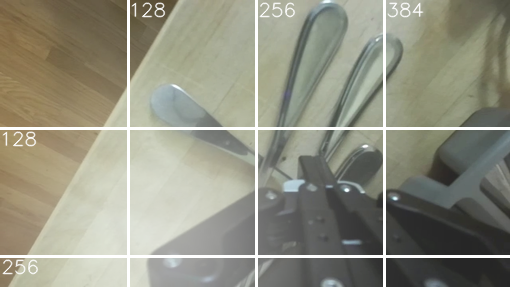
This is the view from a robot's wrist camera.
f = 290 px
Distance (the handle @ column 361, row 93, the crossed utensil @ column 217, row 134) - 0.085 metres
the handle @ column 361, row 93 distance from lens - 0.167 metres
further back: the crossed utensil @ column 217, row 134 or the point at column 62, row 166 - The point at column 62, row 166
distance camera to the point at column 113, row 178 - 0.171 metres
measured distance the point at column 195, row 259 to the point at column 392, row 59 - 0.146 metres
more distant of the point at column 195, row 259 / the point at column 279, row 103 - The point at column 279, row 103
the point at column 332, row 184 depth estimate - 0.132 metres
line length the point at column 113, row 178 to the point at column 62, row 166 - 1.138 metres
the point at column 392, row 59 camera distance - 0.163 metres
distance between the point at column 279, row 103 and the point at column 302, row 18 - 0.045 metres
